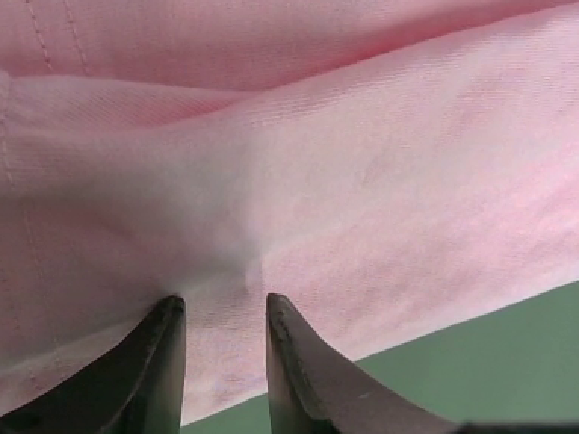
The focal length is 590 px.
Which is the far one, the spot at pixel (151, 256) or the spot at pixel (479, 331)?
The farther one is the spot at pixel (479, 331).

what is distance of the spot at pixel (342, 369) to the camera
I need it in metres.
I'd estimate 0.097 m.

Distance of the spot at pixel (352, 427) from the lens? I need it in metres.
Its depth is about 0.071 m.

Camera-to-spot at pixel (12, 316) range? I need it in metres.
Depth: 0.111 m.

Can you estimate how far the spot at pixel (342, 369) is from the spot at pixel (295, 210)? I need it in metres.
Roughly 0.045 m.

If I'm looking through this camera, how far away is the spot at pixel (50, 185)? I need it in metres.
About 0.087 m.

What is the distance between the camera and the spot at pixel (295, 210)? I need it in metres.
It's 0.133 m away.

